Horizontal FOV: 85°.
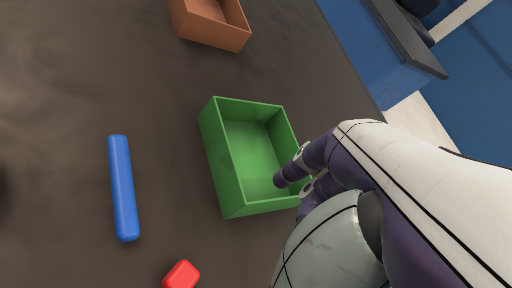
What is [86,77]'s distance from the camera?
0.944 ft

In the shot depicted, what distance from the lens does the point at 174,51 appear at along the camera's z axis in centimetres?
38.4

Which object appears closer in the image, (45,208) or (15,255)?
(15,255)

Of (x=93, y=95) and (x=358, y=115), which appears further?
(x=358, y=115)

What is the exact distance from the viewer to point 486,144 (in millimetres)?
3828

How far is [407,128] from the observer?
10.864ft

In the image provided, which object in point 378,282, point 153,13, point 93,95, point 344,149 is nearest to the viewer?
point 378,282

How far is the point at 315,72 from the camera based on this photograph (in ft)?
1.988

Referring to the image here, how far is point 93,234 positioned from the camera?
221 millimetres

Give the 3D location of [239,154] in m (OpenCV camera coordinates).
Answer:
(-0.021, 0.013, 0.350)

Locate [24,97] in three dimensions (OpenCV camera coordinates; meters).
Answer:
(-0.202, -0.041, 0.244)

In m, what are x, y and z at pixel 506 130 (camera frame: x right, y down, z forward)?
(3.291, -0.177, 3.671)

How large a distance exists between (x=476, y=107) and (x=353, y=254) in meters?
4.952

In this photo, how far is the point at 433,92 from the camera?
4345mm

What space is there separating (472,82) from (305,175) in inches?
194.43

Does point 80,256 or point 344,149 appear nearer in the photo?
point 344,149

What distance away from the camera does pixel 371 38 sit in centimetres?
249.6

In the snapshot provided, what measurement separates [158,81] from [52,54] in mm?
105

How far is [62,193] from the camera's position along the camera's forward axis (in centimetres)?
22.3

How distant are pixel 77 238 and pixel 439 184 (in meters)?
0.242

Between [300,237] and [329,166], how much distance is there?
38 millimetres

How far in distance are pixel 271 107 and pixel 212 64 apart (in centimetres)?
11.8

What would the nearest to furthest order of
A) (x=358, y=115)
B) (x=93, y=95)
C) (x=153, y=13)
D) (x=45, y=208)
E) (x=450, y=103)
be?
(x=45, y=208)
(x=93, y=95)
(x=153, y=13)
(x=358, y=115)
(x=450, y=103)
